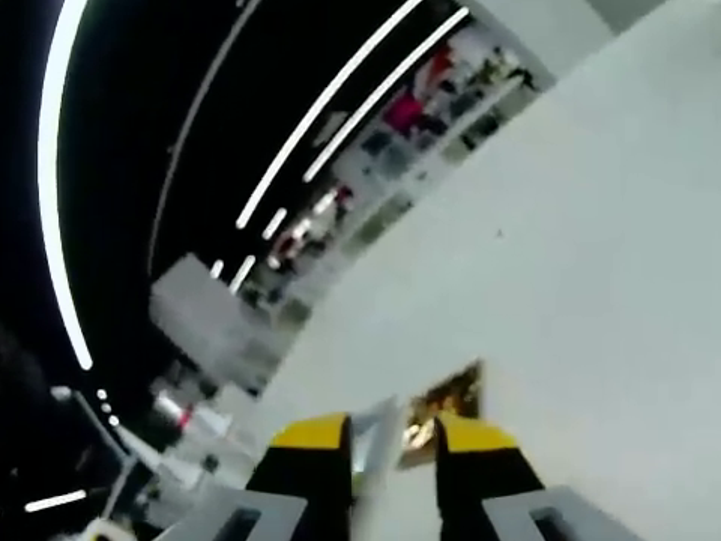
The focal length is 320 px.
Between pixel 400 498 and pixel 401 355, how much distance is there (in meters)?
0.153

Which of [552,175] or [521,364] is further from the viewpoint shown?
[552,175]

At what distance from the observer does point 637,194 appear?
151mm

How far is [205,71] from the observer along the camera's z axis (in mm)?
2143

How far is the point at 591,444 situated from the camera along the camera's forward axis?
0.087 m

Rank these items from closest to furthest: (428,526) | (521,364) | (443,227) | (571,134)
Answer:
(428,526) < (521,364) < (571,134) < (443,227)

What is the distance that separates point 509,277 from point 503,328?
0.056 m

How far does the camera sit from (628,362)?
0.097 metres

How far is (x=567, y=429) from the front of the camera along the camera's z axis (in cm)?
10.3

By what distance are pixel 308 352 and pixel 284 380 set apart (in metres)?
0.088

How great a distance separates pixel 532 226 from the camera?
25.4 cm

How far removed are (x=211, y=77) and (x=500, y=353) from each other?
2.972 m

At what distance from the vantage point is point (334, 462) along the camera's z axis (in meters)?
0.075

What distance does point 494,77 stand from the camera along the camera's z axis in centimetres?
369.0

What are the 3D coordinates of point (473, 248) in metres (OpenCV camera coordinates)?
(0.123, -0.024, 0.333)

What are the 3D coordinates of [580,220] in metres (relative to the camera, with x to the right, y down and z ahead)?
(0.162, -0.039, 0.195)

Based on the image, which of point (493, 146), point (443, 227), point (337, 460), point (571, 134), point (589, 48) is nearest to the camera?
point (337, 460)

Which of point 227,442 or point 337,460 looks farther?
point 227,442

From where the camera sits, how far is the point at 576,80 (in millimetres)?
472

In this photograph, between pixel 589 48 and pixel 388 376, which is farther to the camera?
pixel 589 48

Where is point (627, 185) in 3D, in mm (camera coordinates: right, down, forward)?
(191, -65, 167)

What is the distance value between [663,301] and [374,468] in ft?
0.668

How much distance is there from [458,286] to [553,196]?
12.9 centimetres
